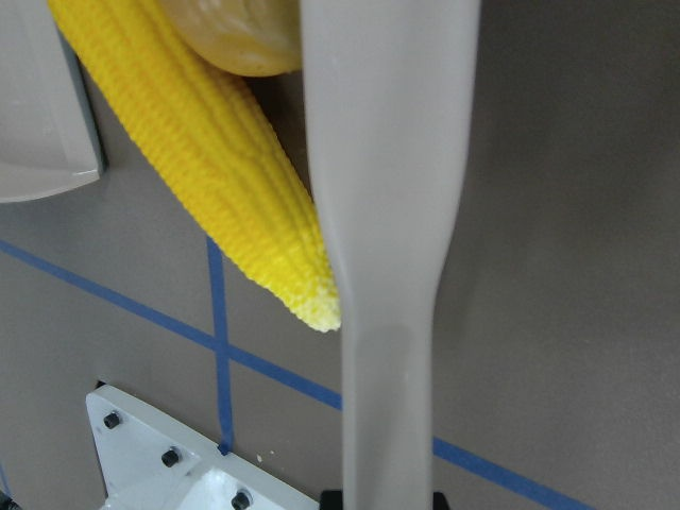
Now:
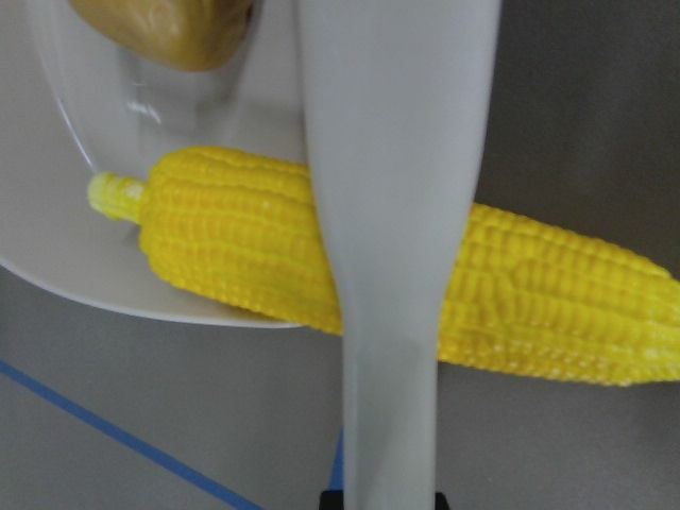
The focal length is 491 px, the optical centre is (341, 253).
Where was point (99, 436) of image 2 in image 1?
[68, 287]
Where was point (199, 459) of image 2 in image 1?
[130, 287]
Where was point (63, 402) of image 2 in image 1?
[42, 264]
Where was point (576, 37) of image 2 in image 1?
out of view
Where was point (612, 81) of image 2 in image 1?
out of view
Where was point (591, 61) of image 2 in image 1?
out of view
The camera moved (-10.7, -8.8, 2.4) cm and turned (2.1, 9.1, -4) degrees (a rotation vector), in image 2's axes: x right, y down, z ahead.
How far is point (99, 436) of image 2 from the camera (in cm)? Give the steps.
In image 1: (68, 287)
Lens distortion: small
With the camera's turn undone = (68, 287) rotated by (-2.1, -9.1, 4) degrees = (-49, 286)
Shift in y = 286 - 436 = -150 px
Pixels from centre = 286 - 253 = 33 px
Depth = (focal length * move down - pixels from centre * move ahead) / shift = (491 * (-8.8) - 33 * 2.4) / (-150) = (-4320.8 - 79.2) / (-150) = -4400 / (-150) = 29.3 cm
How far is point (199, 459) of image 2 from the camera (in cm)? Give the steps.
In image 1: (130, 287)
Lens distortion: small
With the camera's turn undone = (130, 287) rotated by (-2.1, -9.1, 4) degrees = (26, 290)
Shift in x = 26 - 199 = -173 px
Pixels from centre = 26 - 341 = -315 px
Depth = (focal length * move right - pixels from centre * move ahead) / shift = (491 * (-10.7) - (-315) * 2.4) / (-173) = (-5253.7 - (-756)) / (-173) = -4497.7 / (-173) = 26.0 cm
